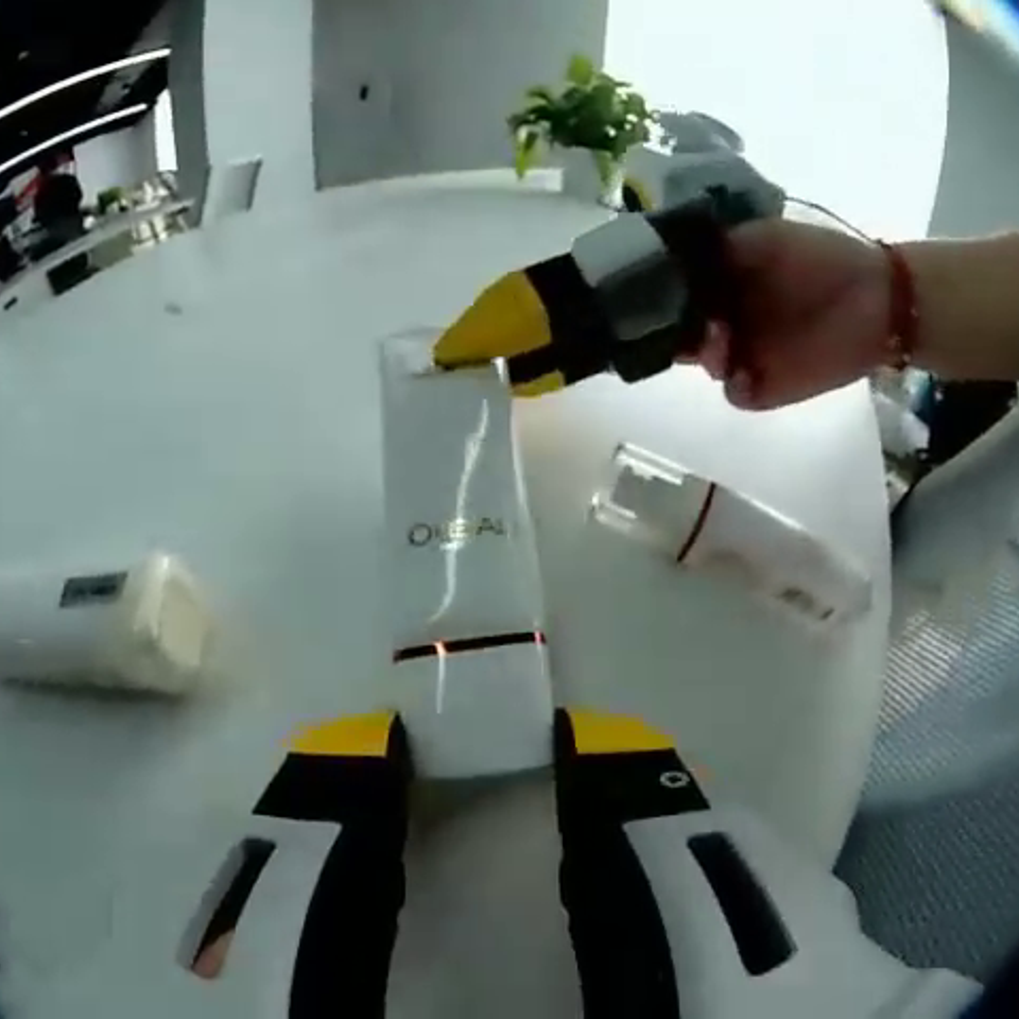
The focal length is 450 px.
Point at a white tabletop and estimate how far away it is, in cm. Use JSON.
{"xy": [113, 425], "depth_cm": 21.4}
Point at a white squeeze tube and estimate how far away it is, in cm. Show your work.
Position in the image: (459, 557)
Edges: (388, 561), (535, 556)
Apparent size = √((535 - 388)² + (561 - 556)²) = 147 px
Physical size ≈ 4.1 cm
Depth = focal length · physical size / apparent size = 450 · 4.1 / 147 = 12.6 cm
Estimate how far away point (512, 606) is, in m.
0.11
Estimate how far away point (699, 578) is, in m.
0.16
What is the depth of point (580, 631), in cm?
14.5
